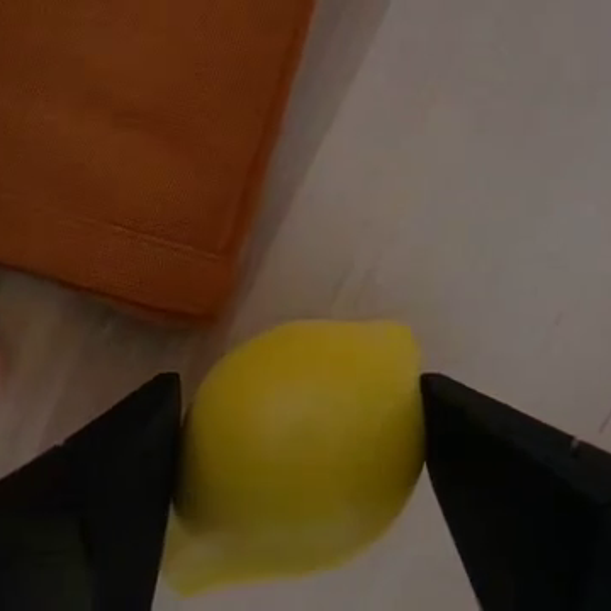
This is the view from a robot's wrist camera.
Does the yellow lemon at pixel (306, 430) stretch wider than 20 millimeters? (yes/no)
yes

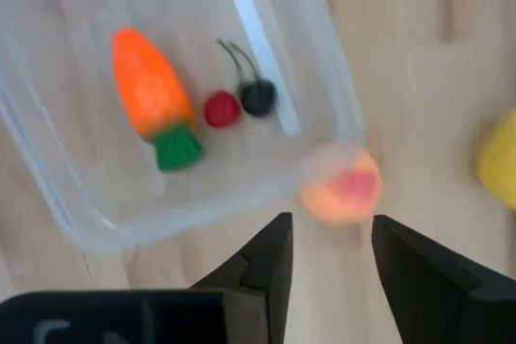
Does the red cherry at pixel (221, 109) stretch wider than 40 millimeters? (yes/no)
no

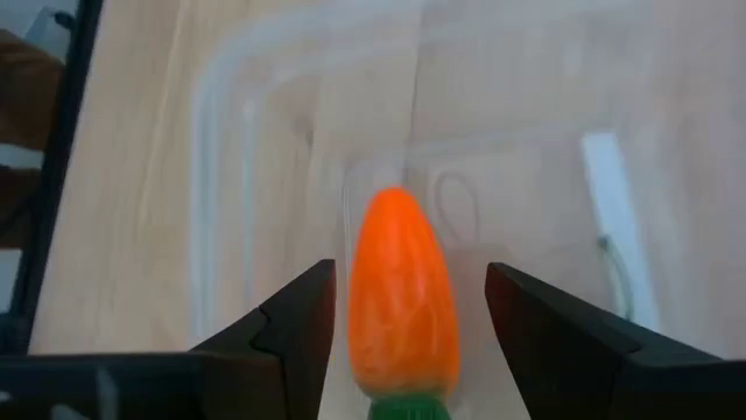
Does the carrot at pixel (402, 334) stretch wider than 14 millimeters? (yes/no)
yes

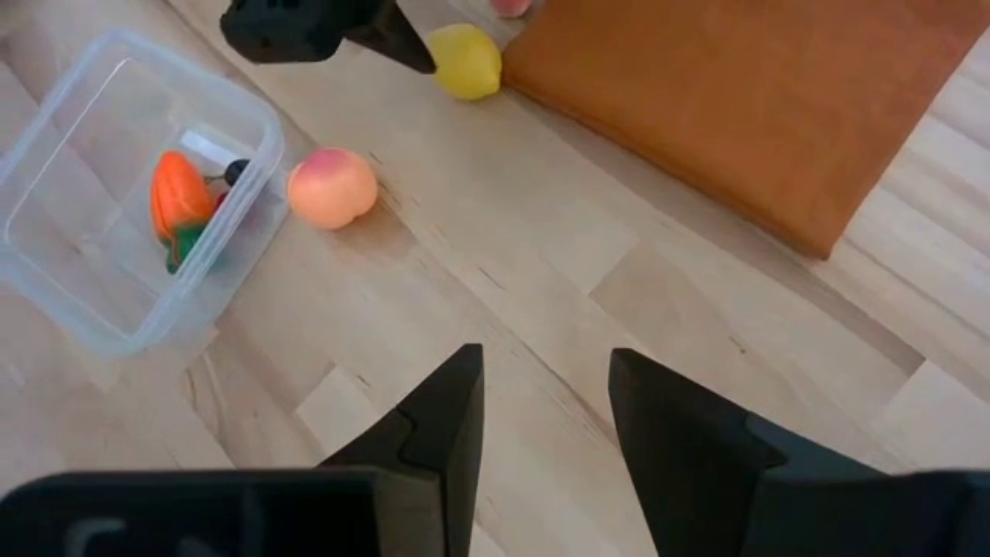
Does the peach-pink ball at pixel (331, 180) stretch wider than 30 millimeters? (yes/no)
yes

